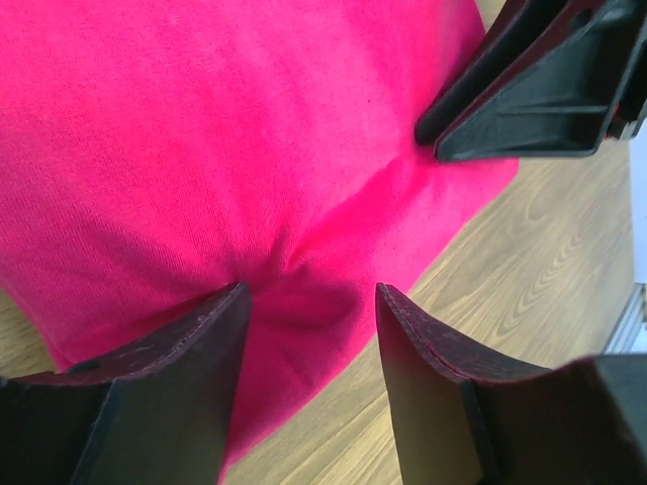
Depth reading at point <166, 432>? (in centimeters)
=> The depth of point <166, 432> is 7.7 cm.
Depth reading at point <474, 185>? (in centimeters)
=> The depth of point <474, 185> is 23.8 cm.
Depth reading at point <1, 359>? (in centimeters)
=> The depth of point <1, 359> is 10.9 cm.
Depth reading at point <285, 467>? (in centimeters)
=> The depth of point <285, 467> is 17.8 cm.
